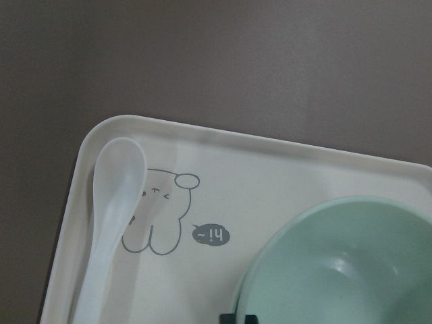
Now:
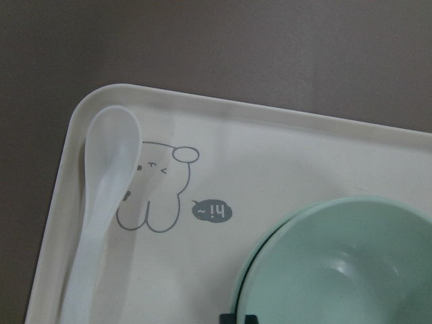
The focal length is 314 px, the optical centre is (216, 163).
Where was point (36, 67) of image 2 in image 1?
[49, 97]
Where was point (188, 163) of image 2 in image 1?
[189, 189]
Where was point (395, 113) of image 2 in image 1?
[383, 142]
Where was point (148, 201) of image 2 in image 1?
[152, 225]
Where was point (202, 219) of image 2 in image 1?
[201, 242]
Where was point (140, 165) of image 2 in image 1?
[144, 191]
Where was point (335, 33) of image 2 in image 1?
[329, 66]
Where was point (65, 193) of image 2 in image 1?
[75, 217]
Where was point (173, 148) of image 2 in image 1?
[176, 175]
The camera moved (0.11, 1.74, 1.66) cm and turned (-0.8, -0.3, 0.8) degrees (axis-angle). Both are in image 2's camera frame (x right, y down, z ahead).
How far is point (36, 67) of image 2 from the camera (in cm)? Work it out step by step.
Match in image 1: (49, 97)
Lens distortion: small
With the camera's turn undone = (49, 97) rotated by (0.8, 0.3, -0.8) degrees = (50, 95)
Shift in y = 95 - 67 = 28 px
Pixels from centre = 95 - 163 = -68 px
Depth = (focal length * move down - pixels from centre * move ahead) / shift = (314 * 1.74 - (-68) * 1.66) / 28 = (546.36 - (-112.88)) / 28 = 659.24 / 28 = 23.5 cm
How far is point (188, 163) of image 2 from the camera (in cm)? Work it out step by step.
Match in image 1: (189, 189)
Lens distortion: small
With the camera's turn undone = (189, 189) rotated by (0.8, 0.3, -0.8) degrees = (191, 185)
Shift in y = 185 - 163 = 22 px
Pixels from centre = 185 - 163 = 22 px
Depth = (focal length * move down - pixels from centre * move ahead) / shift = (314 * 1.74 - 22 * 1.66) / 22 = (546.36 - 36.52) / 22 = 509.84 / 22 = 23.2 cm
